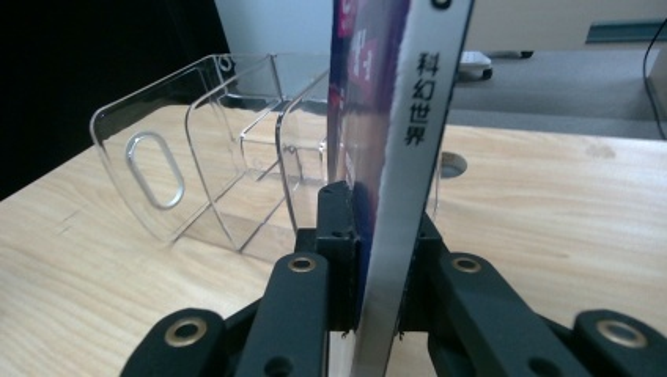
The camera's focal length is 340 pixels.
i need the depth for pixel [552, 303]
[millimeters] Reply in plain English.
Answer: The camera is separated from pixel [552, 303] by 234 millimeters.
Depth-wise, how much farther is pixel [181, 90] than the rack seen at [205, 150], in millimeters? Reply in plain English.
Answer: The difference in camera distance, pixel [181, 90] minus the rack seen at [205, 150], is 43 millimeters.
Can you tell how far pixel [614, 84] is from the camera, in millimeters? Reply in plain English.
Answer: Pixel [614, 84] appears at a camera distance of 1455 millimeters.
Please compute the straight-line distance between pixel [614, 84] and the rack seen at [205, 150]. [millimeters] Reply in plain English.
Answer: The vector from pixel [614, 84] to the rack seen at [205, 150] has a length of 1811 millimeters.
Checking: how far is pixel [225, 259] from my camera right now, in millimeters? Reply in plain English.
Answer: The distance between the lens and pixel [225, 259] is 316 millimeters.
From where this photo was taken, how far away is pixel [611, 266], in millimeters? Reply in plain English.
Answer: The range from the camera to pixel [611, 266] is 248 millimeters.
